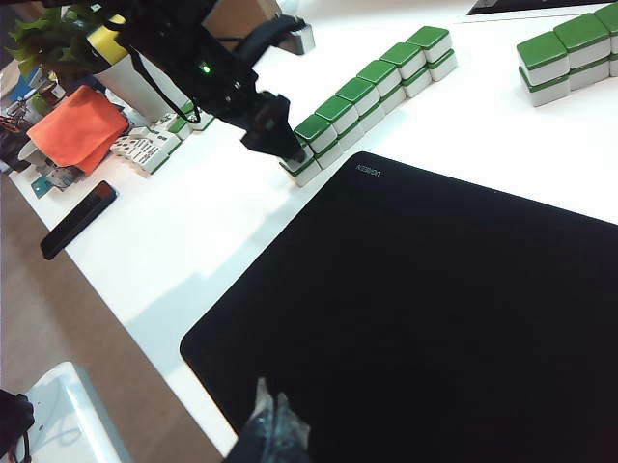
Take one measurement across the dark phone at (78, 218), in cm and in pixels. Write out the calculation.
Actual size ≈ 15.5 cm
Opposite edges: (42, 253), (112, 187)
Size in the image = sqrt((112 - 42)^2 + (253 - 187)^2) = 96 px
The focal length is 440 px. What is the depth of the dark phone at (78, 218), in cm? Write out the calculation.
Distance = focal length * actual size / size in the image = 440 * 15.5 / 96 = 71.0 cm
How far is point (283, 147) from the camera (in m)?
0.456
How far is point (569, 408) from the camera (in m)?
0.248
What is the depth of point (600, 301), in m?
0.276
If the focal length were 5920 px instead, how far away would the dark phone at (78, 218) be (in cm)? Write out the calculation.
Distance = focal length * actual size / size in the image = 5920 * 15.5 / 96 = 955.8 cm
